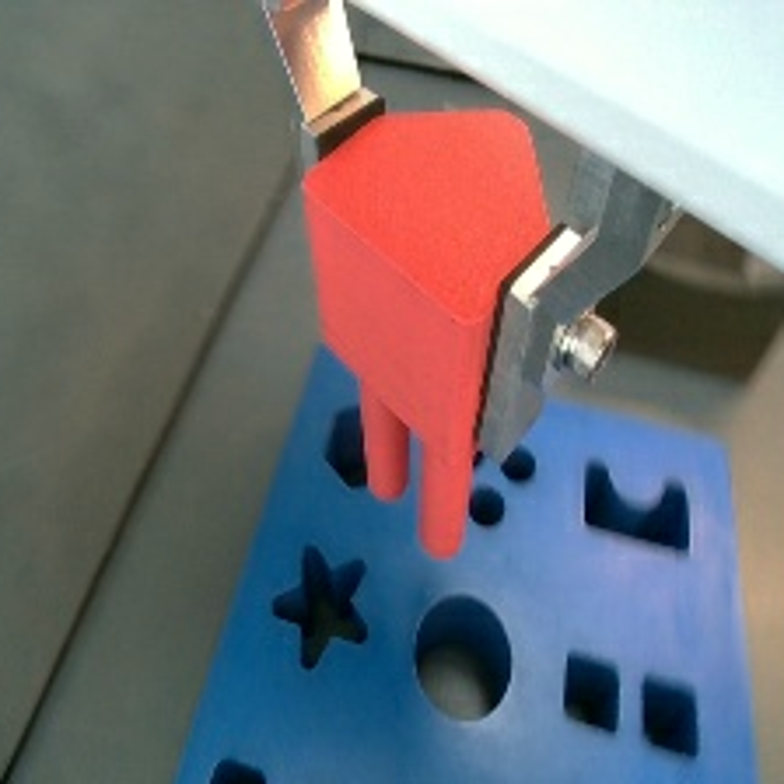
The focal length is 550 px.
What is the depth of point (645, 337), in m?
0.365
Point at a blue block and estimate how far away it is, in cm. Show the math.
Pixel: (593, 589)
Opposite edges: (229, 624), (740, 624)
Span in the image = 740 - 229 = 511 px
Real span ≈ 23.1 cm
Distance from the camera = focal length × real span / span in the image = 550 × 23.1 / 511 = 24.9 cm
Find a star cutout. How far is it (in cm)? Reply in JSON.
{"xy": [323, 607], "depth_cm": 30.3}
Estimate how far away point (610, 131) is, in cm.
7.0
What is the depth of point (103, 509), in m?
0.317
